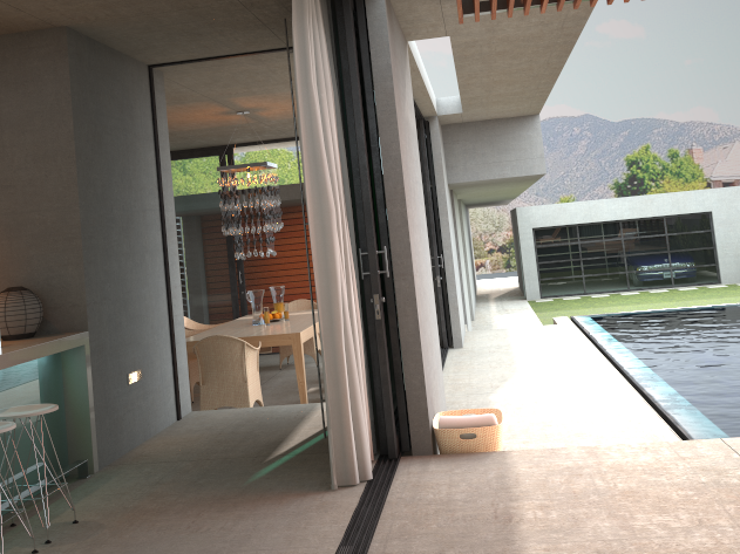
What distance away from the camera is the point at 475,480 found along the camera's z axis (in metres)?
5.86

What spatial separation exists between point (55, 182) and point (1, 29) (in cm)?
109

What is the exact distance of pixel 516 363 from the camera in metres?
12.7

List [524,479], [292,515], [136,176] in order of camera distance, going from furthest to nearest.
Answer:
1. [136,176]
2. [524,479]
3. [292,515]

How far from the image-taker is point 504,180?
17192mm

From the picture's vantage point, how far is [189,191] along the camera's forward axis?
15.9m

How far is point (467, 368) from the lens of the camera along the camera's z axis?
12663 millimetres

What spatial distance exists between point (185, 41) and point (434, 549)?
177 inches

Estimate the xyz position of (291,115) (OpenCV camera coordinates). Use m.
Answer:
(-0.98, -2.03, 12.91)

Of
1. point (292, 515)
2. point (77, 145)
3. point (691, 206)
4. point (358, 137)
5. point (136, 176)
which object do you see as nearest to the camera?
point (292, 515)

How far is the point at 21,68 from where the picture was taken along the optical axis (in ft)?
22.2

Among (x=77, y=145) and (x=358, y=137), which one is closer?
(x=358, y=137)

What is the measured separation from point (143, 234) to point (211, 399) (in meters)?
2.29

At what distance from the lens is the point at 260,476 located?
630 centimetres

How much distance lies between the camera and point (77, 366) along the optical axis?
6.73m

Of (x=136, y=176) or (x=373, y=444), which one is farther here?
(x=136, y=176)

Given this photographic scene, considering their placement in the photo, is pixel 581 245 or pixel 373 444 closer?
pixel 373 444

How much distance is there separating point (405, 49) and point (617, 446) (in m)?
3.55

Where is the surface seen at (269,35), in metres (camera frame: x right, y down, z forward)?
(-0.77, -1.85, 7.78)

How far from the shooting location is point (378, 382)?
21.6 feet

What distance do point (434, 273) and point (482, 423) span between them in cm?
824

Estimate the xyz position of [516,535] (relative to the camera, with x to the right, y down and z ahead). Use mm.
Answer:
(634, 1122, 4807)

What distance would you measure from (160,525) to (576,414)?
475 centimetres
